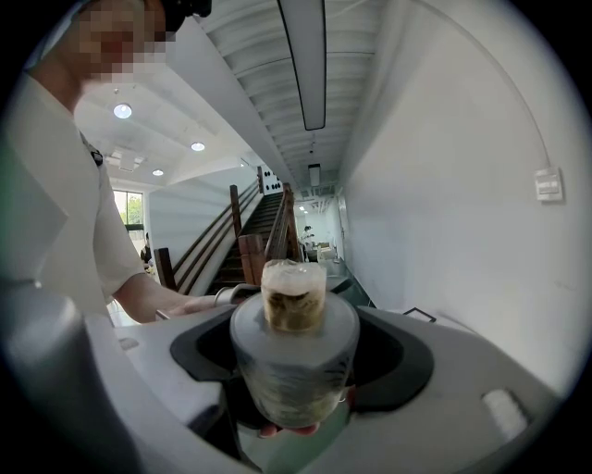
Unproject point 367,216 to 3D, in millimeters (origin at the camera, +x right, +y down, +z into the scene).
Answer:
(974, -273, 1791)

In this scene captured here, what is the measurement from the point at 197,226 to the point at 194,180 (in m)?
0.876

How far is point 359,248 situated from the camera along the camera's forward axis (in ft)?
8.003

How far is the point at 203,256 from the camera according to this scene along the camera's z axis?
2175mm

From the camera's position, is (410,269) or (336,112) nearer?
(410,269)

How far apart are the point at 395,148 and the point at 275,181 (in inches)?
267.18

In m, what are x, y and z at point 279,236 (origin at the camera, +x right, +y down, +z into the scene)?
(-0.248, 0.007, 2.048)

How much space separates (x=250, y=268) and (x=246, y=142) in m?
1.390

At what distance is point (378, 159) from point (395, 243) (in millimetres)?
818

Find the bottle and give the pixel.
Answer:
(294, 366)

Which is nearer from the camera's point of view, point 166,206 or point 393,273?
point 393,273

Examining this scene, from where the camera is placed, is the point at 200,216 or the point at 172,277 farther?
the point at 200,216

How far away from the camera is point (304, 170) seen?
3.123m

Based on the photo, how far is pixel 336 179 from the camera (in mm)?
3467

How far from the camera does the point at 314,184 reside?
10.697 feet

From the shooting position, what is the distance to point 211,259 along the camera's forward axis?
235.2 centimetres

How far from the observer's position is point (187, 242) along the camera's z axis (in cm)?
190.0

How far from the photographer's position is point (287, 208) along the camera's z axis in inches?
116.65
